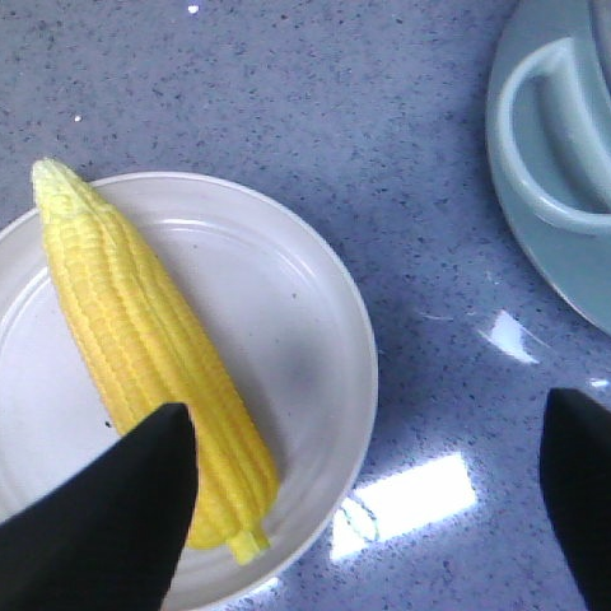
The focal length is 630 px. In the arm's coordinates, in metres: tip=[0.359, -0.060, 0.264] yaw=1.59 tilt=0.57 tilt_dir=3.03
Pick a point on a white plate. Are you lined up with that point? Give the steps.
White plate: at (275, 298)
Going straight down, the gripper lands at: (329, 411)
Gap right in the picture: about -0.028 m
Gap up in the picture: about 0.055 m
Picture right, in the arm's axes = (cos(yaw), sin(yaw)) = (cos(1.59), sin(1.59)) = (-0.019, 1.000)
Picture up, in the arm's axes = (-sin(yaw), cos(yaw)) = (-1.000, -0.019)
Move = gap right * picture right + gap up * picture up = -0.028 * (-0.019, 1.000) + 0.055 * (-1.000, -0.019) = (-0.054, -0.029) m
New position = tip + move = (0.359, -0.060) + (-0.054, -0.029) = (0.305, -0.089) m
Distance to move = sqrt((-0.054)^2 + (-0.029)^2) = 0.061 m
Lined up (within 0.02 m)? 0.061 >= 0.02, so no
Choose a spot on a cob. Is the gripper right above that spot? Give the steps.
Cob: at (148, 350)
Going straight down, the gripper lands at: (329, 411)
Gap right in the picture: about -0.077 m
Gap up in the picture: about 0.024 m
Picture right, in the arm's axes = (cos(yaw), sin(yaw)) = (cos(1.59), sin(1.59)) = (-0.019, 1.000)
Picture up, in the arm's axes = (-sin(yaw), cos(yaw)) = (-1.000, -0.019)
Move = gap right * picture right + gap up * picture up = -0.077 * (-0.019, 1.000) + 0.024 * (-1.000, -0.019) = (-0.023, -0.077) m
New position = tip + move = (0.359, -0.060) + (-0.023, -0.077) = (0.336, -0.137) m
Distance to move = sqrt((-0.023)^2 + (-0.077)^2) = 0.080 m
Lined up (within 0.02 m)? 0.080 >= 0.02, so no
